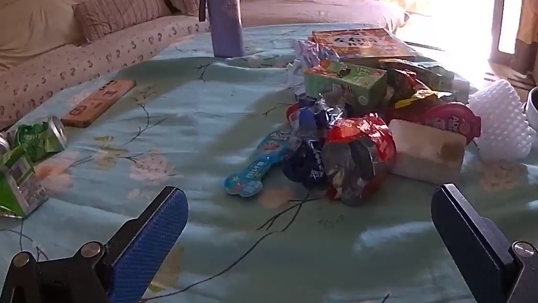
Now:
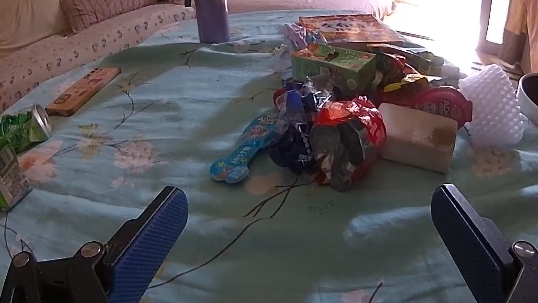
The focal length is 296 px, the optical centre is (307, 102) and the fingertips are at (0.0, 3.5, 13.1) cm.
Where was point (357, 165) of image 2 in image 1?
[368, 181]
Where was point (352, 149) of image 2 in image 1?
[363, 165]
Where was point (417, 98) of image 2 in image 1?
[427, 114]
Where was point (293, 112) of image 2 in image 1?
[306, 129]
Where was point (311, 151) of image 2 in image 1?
[322, 167]
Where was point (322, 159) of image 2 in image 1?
[333, 175]
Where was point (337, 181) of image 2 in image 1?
[347, 196]
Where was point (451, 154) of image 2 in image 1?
[459, 169]
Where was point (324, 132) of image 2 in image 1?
[336, 149]
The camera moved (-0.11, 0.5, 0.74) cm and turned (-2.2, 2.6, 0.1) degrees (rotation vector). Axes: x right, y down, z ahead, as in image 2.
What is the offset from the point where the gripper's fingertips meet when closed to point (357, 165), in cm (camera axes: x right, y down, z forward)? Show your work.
In image 1: (368, 181)
Lens distortion: small
Without the rotation = (368, 181) rotated by (2.2, -2.6, -0.1) degrees = (354, 168)
Parallax in x = 354 - 357 = -3 px, too small to triangulate
Depth by eye ≈ 19.9 cm
Right of the camera ≈ 3.5 cm
Down from the camera ≈ 4.4 cm
From the fingertips = (right, down, depth) - fingertips = (3.5, 4.4, 19.9) - (0.0, 3.5, 13.1) = (3.5, 0.9, 6.8) cm
Between the fingers? no
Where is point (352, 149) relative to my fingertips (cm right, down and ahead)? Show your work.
In image 1: (363, 165)
Lens distortion: small
Without the rotation = (363, 165) rotated by (2.2, -2.6, -0.1) degrees = (349, 153)
Parallax in y = 153 - 149 = 4 px, too small to triangulate
Depth by eye ≈ 19.3 cm
Right of the camera = (x - centre x) * depth / focal length = (352 - 307) * 19.3 / 296 = 2.9 cm
Down from the camera = (y - centre y) * depth / focal length = (149 - 102) * 19.3 / 296 = 3.1 cm
From the fingertips = (right, down, depth) - fingertips = (2.9, 3.1, 19.3) - (0.0, 3.5, 13.1) = (2.9, -0.4, 6.2) cm
Between the fingers? no
